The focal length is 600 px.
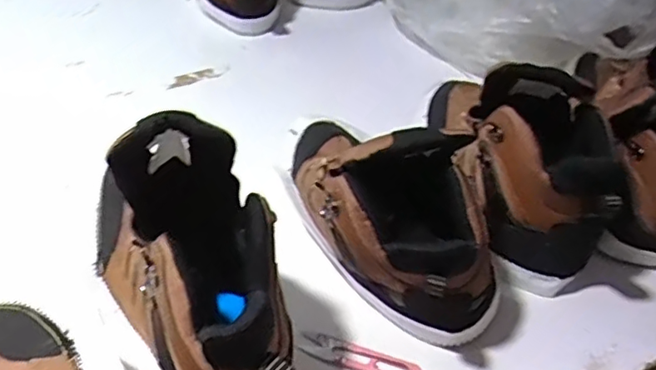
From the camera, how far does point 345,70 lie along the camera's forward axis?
950 millimetres

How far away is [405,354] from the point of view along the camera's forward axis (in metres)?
0.485

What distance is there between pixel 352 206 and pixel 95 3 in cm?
65.6

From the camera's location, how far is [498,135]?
0.519 m

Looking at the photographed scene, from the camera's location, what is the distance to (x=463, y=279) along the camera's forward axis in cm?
44.7

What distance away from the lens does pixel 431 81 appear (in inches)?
33.47

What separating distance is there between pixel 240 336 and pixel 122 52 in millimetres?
602

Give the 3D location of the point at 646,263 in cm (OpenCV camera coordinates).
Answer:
(30.9, 7.6, 58.3)

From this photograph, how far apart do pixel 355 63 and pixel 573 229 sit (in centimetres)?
51.7

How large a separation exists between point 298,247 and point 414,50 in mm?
423

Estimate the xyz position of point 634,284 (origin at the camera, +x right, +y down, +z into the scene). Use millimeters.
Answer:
(293, 95, 573)

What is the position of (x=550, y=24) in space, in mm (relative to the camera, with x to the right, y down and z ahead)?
(255, -183, 687)

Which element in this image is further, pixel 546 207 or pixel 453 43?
pixel 453 43

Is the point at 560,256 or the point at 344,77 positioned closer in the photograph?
the point at 560,256

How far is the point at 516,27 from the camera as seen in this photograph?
29.16 inches

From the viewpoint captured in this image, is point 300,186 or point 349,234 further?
point 300,186

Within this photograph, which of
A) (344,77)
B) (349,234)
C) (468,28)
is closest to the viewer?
(349,234)

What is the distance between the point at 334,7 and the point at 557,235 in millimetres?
558

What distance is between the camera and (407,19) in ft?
2.874

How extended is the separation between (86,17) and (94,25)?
2.5 cm

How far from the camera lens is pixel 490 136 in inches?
20.93

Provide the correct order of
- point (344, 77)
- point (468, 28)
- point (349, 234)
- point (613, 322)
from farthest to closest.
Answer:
1. point (344, 77)
2. point (468, 28)
3. point (613, 322)
4. point (349, 234)

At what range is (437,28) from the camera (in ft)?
2.737
